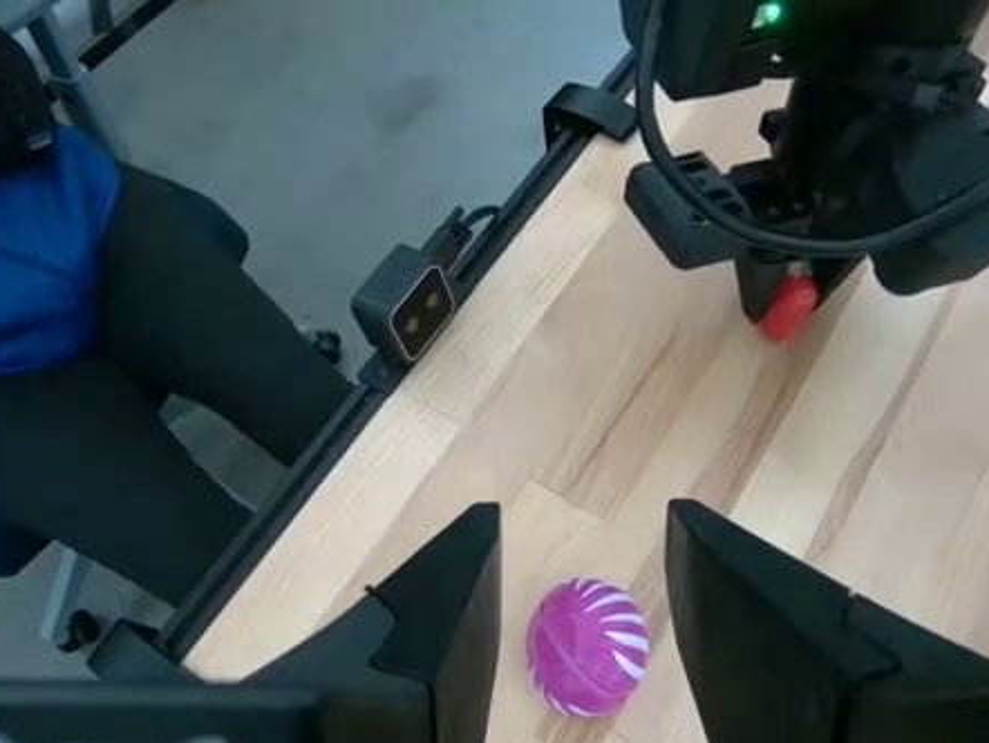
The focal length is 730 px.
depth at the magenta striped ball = 28.9 centimetres
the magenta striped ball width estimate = 4.9 centimetres
